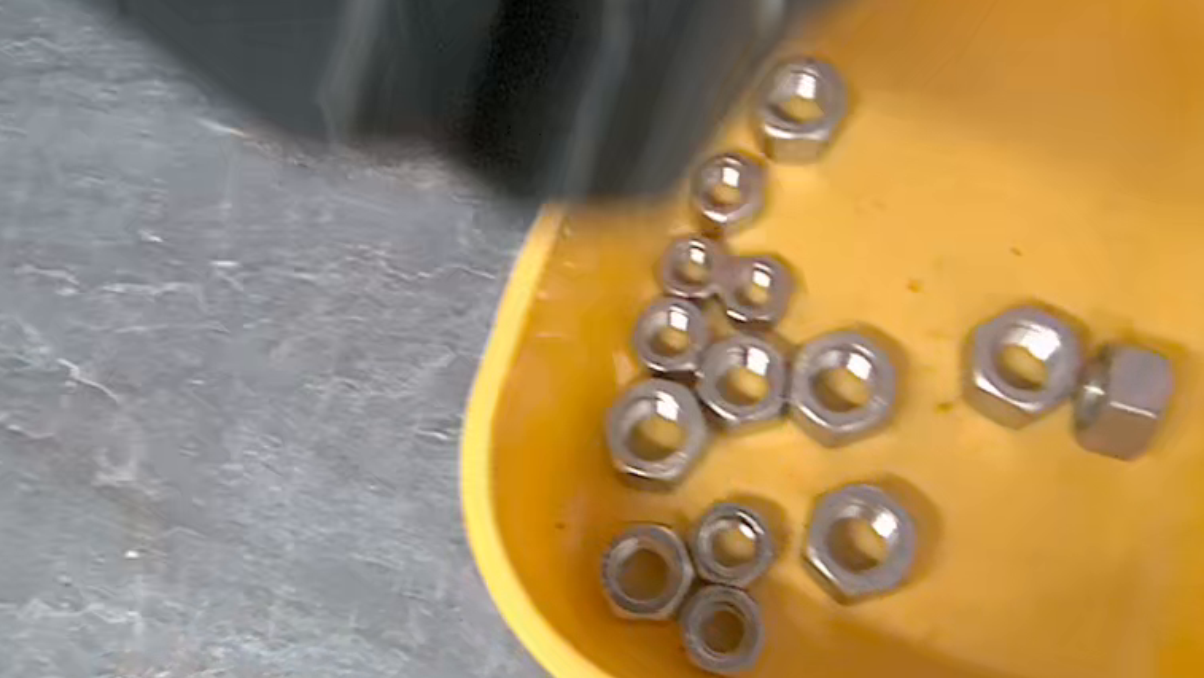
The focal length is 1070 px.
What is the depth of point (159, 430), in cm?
29.6
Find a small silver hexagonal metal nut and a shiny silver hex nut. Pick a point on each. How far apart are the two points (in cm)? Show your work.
Small silver hexagonal metal nut: pixel (1126, 387), depth ≈ 24.1 cm
Shiny silver hex nut: pixel (1031, 347), depth ≈ 26.2 cm
Offset across the image ≈ 1.6 cm
Depth offset = 26.2 - 24.1 = 2.1 cm
Distance = √(offset across the image² + depth offset²) = √(1.6² + 2.1²) = 2.6 cm
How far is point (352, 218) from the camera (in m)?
0.31
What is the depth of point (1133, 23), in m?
0.29
